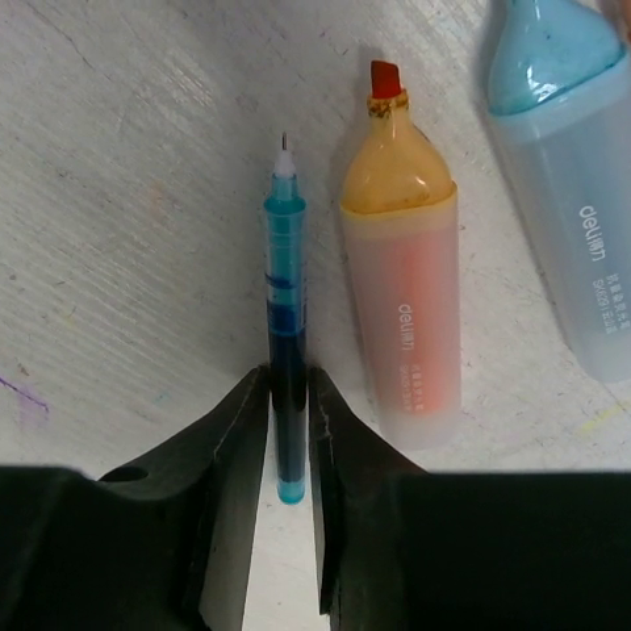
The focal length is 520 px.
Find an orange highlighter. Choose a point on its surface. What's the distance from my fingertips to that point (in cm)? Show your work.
Where the fingertips would meet: pixel (287, 380), depth ≈ 14.9 cm
Orange highlighter: pixel (401, 191), depth ≈ 9.8 cm
Forward = object depth - fingertip depth = 9.8 - 14.9 = -5.1 cm
Right of the fingertips ≈ 2.4 cm
Down from the fingertips ≈ -4.2 cm
Total distance = √(forward² + right² + down²) = √((-5.1)² + 2.4² + (-4.2)²) = 7.0 cm
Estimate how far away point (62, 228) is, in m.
0.119
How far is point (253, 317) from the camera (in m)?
0.135
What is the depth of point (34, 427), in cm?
16.7
